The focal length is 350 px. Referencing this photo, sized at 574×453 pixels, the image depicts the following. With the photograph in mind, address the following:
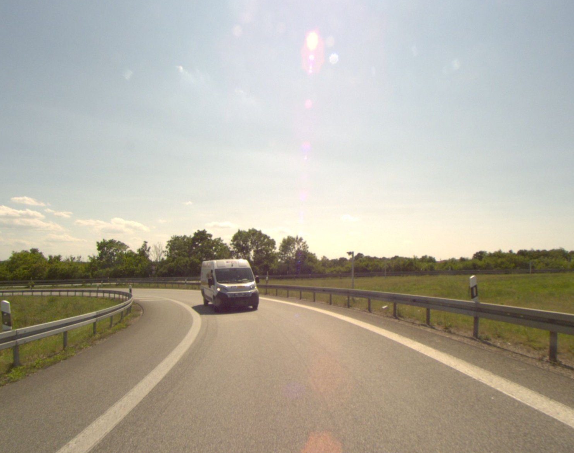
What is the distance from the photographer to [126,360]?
7.50 meters

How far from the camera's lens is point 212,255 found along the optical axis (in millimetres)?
68693

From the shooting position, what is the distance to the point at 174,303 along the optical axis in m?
23.2

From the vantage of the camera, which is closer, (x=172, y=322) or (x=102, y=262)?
(x=172, y=322)

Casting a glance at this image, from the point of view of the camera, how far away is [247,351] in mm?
7640

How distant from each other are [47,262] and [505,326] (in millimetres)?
87849

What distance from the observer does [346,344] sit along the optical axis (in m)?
7.66

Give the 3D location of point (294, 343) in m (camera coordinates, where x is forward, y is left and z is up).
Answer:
(8.23, -0.19, -2.83)

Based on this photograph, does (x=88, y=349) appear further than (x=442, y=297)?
No

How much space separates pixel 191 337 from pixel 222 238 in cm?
6562

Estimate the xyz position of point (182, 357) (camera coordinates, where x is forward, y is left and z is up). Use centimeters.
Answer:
(753, 230, -289)

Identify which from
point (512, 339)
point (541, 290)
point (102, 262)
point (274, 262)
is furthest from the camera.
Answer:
point (102, 262)

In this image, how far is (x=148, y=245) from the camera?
75843mm

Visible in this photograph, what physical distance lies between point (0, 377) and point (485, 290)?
22.3 meters

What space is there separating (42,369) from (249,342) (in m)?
4.42

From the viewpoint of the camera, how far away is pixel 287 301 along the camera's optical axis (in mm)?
19342

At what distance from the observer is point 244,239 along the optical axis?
66.8 meters

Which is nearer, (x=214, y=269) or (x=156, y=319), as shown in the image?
(x=156, y=319)

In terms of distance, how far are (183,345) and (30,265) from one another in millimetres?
89747

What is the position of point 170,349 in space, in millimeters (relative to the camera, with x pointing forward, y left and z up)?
(8473, 2882, -3039)

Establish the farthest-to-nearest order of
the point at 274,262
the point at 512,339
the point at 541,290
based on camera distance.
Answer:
the point at 274,262, the point at 541,290, the point at 512,339

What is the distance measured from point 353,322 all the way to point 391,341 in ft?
10.6

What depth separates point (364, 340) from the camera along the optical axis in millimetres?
8005
